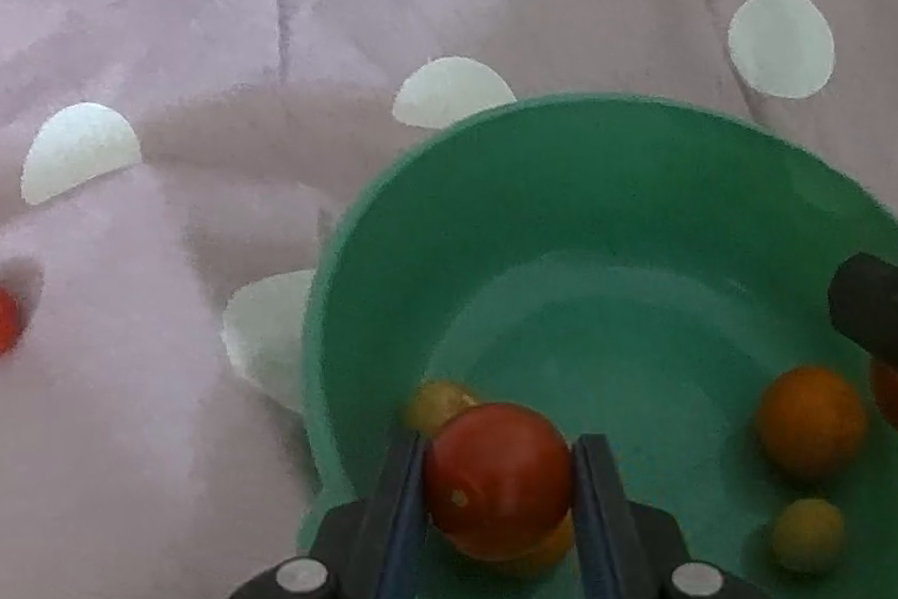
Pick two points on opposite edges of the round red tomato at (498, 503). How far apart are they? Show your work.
True span ≈ 2.9 cm
Edge pixels: (498, 403), (498, 560)
Apparent span = 560 - 403 = 157 px
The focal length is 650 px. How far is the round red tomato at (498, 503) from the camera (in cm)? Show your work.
Depth = focal length * true span / apparent span = 650 * 2.9 / 157 = 12.0 cm
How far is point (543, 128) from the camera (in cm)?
22.0
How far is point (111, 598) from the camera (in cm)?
17.0
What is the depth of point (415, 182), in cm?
19.5
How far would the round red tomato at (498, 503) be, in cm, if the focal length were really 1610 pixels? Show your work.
Depth = focal length * true span / apparent span = 1610 * 2.9 / 157 = 29.7 cm
